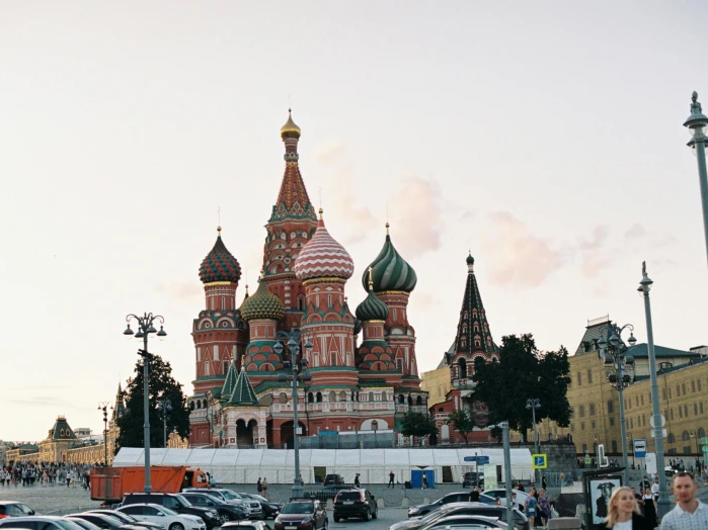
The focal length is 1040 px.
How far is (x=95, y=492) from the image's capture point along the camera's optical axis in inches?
1776

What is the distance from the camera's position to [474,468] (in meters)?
59.4

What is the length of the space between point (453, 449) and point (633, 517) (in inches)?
2205

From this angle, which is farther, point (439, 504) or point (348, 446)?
point (348, 446)

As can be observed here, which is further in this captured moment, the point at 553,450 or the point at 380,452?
the point at 553,450

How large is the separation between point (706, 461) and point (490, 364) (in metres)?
21.4

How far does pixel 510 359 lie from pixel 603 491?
181ft

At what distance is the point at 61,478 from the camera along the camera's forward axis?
77436 millimetres

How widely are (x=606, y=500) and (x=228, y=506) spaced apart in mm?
17706

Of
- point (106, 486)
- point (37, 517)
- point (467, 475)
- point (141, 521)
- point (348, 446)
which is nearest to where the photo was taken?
point (37, 517)

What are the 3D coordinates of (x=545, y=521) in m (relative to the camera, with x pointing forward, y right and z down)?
(33.46, 6.14, 8.23)

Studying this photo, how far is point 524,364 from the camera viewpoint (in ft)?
254

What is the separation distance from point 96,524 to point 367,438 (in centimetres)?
5211

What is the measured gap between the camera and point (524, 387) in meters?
75.5

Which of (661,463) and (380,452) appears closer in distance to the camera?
(661,463)

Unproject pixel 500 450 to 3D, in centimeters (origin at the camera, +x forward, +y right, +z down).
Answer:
(6752, 951, 1203)

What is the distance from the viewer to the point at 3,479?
7092 centimetres

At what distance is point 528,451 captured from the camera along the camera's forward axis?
61.7m

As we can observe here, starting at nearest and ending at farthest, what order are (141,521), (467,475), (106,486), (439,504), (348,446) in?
(141,521), (439,504), (106,486), (467,475), (348,446)

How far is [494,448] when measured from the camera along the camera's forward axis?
6996cm

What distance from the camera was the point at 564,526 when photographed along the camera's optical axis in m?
25.6

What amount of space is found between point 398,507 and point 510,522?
90.7ft

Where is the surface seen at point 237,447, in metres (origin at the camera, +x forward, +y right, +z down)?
(77.55, -8.68, 13.62)
